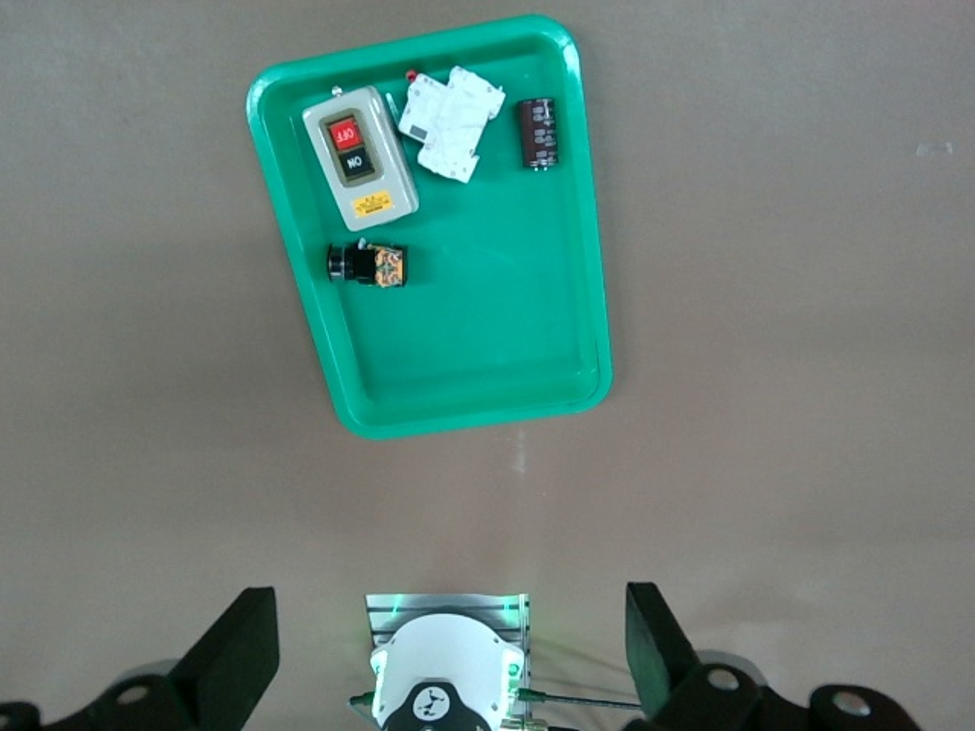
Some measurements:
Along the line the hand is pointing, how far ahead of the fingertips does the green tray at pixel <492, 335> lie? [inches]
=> about 15.8 inches
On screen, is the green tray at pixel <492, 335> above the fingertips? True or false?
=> true
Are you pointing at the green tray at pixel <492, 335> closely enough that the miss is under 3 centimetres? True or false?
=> false
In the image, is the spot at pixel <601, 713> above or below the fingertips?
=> below
